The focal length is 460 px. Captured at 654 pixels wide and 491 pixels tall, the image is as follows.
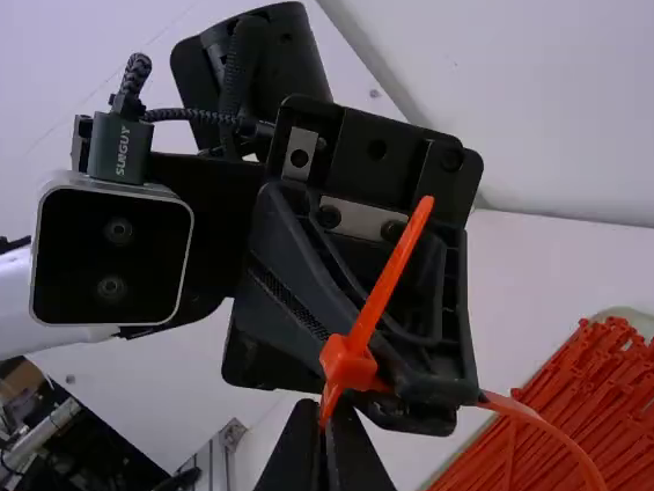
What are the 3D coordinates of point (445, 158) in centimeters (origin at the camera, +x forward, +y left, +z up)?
(14.5, -3.8, 2.8)

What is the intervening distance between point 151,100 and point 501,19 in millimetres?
527

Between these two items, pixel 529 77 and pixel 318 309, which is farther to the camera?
pixel 529 77

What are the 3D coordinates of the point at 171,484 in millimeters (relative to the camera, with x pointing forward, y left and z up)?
(751, 263, -405)

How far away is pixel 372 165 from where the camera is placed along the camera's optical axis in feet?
0.486

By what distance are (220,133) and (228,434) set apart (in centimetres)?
76.3

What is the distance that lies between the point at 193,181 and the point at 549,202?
710 millimetres

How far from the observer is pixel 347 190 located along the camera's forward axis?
14.9 cm

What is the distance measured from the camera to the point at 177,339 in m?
0.794

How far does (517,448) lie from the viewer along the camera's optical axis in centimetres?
43.2

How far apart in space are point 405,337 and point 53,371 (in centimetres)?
83.8

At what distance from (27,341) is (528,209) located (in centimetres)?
77.4

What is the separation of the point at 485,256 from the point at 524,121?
0.754 ft

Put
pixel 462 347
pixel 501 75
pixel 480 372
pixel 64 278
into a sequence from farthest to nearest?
pixel 501 75 > pixel 480 372 > pixel 64 278 > pixel 462 347

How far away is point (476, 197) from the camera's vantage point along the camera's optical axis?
0.911 meters

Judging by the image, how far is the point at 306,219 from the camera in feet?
0.407

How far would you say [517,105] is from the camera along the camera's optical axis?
63.7 centimetres

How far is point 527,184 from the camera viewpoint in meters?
0.752

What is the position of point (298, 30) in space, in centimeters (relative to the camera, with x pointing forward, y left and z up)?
(20.6, 1.3, 9.7)

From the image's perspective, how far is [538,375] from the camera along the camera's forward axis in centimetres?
47.8

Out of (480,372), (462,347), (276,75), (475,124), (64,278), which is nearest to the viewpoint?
(462,347)

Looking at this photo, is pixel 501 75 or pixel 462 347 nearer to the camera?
pixel 462 347

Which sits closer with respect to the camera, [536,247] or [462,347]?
[462,347]
